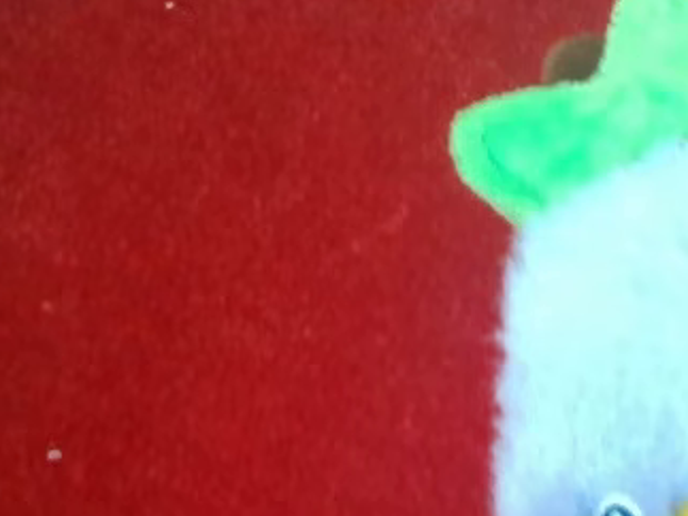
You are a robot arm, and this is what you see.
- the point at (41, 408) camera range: 212 millimetres.
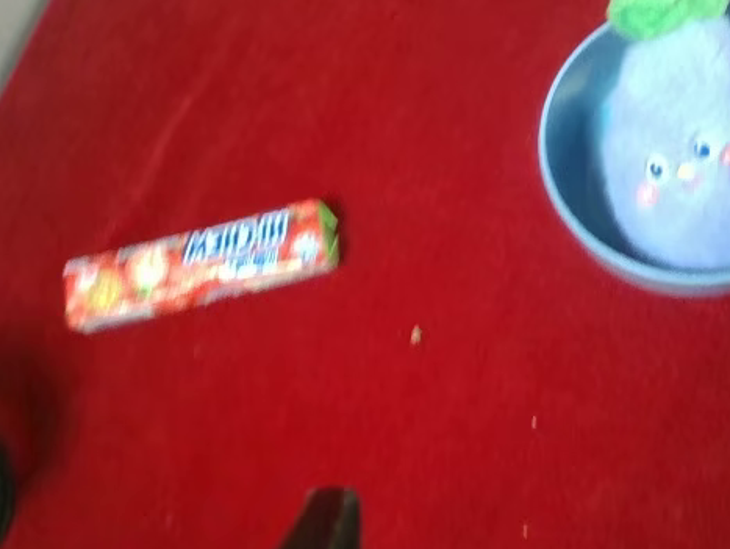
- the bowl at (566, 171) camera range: 410 millimetres.
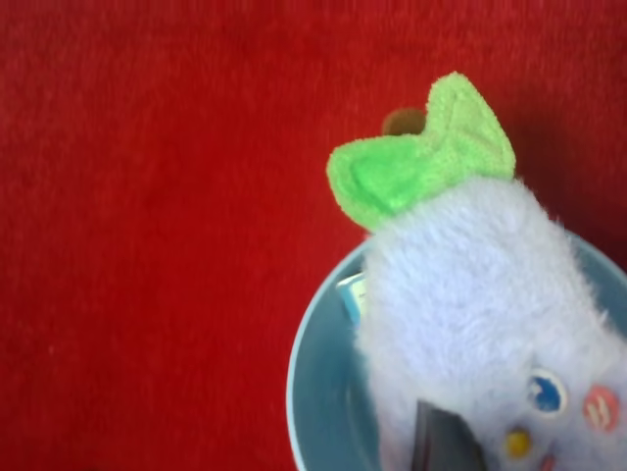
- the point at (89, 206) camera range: 288 millimetres.
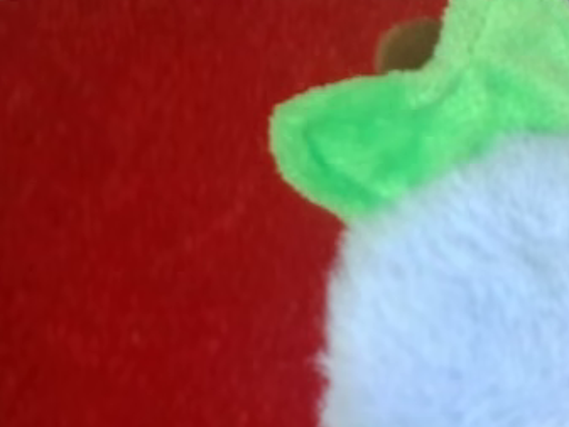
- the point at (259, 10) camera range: 167 millimetres.
